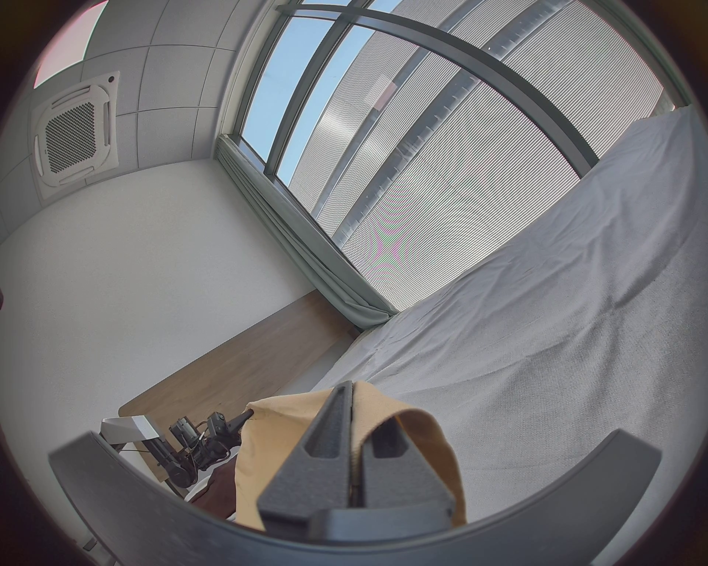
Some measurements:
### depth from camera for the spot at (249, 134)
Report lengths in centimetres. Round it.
approx. 160 cm

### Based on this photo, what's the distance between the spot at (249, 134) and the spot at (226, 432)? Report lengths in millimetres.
approx. 2489 mm

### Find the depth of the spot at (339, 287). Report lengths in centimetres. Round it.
approx. 127 cm

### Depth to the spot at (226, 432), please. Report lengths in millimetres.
approx. 293 mm

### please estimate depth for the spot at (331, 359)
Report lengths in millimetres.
approx. 1167 mm

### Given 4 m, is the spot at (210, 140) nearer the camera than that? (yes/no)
yes

